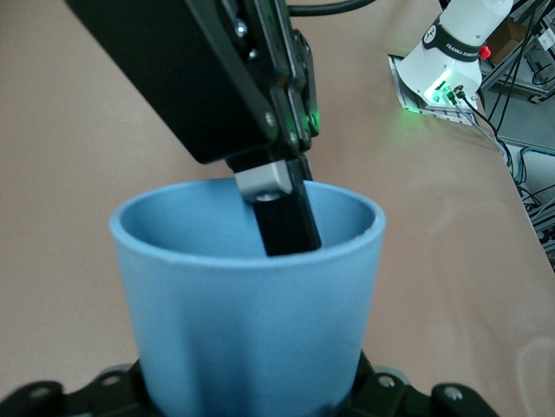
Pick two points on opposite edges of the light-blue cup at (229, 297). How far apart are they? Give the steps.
Real span ≈ 7.3 cm
Edges: (126, 297), (370, 297)
Span in the image = 370 - 126 = 244 px
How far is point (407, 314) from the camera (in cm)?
51.4
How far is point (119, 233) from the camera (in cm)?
9.1
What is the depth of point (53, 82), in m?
0.531
